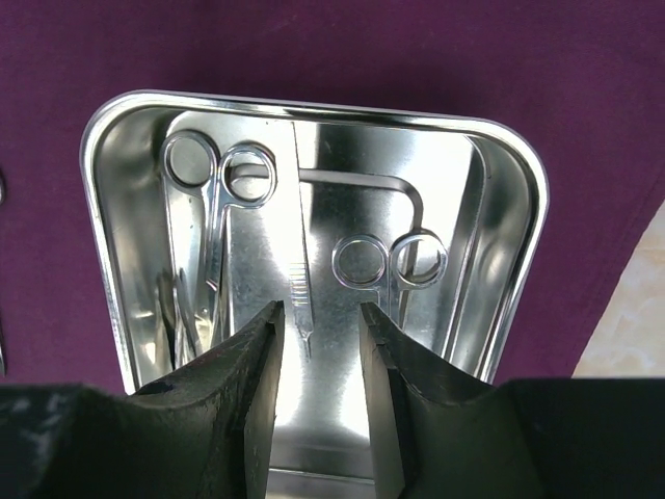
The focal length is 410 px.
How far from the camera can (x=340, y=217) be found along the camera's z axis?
188 mm

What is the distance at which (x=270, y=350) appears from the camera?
10.9cm

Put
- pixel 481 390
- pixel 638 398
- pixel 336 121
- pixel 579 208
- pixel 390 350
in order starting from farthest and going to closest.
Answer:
pixel 579 208, pixel 336 121, pixel 390 350, pixel 481 390, pixel 638 398

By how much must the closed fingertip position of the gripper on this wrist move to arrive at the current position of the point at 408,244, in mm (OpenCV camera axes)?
(40, -24, 42)

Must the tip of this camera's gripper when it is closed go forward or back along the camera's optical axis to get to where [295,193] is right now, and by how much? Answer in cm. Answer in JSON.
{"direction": "forward", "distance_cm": 3.5}

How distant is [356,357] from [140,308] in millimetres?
112

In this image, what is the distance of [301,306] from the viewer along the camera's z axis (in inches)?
8.22

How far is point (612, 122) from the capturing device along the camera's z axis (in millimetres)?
162

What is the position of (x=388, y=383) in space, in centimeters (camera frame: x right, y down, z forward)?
(1.1, 2.6, 8.2)

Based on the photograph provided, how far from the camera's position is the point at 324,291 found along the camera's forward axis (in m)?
0.205

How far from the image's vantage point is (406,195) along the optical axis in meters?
0.182

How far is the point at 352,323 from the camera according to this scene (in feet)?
0.694

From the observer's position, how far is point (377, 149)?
0.569 feet

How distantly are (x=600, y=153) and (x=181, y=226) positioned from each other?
0.188 metres

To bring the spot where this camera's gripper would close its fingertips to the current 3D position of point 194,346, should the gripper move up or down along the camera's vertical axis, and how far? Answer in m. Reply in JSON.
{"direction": "down", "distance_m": 0.031}

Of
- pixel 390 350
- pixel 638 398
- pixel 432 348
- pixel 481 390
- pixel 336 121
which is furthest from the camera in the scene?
pixel 432 348

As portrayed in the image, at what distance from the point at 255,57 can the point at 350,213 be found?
0.249ft

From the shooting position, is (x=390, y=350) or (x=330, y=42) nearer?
(x=390, y=350)

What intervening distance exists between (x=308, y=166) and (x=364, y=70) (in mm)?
46

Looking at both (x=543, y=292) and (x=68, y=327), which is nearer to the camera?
(x=543, y=292)

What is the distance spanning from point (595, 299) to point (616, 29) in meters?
0.117

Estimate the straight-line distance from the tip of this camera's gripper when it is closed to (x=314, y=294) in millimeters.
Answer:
57

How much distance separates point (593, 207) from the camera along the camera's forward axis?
177mm

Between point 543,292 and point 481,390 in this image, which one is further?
point 543,292

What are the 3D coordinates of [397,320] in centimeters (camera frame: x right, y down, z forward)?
(3.3, 3.5, 20.9)

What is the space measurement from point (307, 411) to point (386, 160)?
153mm

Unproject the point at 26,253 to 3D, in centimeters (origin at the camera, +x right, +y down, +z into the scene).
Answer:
(-15.8, 0.0, 20.8)
